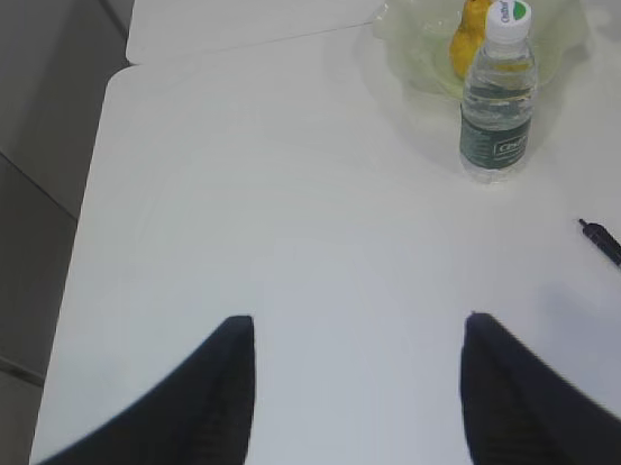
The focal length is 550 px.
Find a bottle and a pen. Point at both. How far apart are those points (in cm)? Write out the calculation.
Bottle: pixel (501, 80), depth: about 42.9 cm
Pen: pixel (594, 231), depth: about 47.9 cm
Difference in the image plane: about 15.2 cm
Depth difference = 47.9 - 42.9 = 5.0 cm
Total distance = sqrt(difference in the image plane^2 + depth difference^2) = sqrt(15.2^2 + 5.0^2) = 16.0 cm
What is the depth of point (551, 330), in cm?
44.8
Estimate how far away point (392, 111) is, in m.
0.602
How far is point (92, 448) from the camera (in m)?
0.071
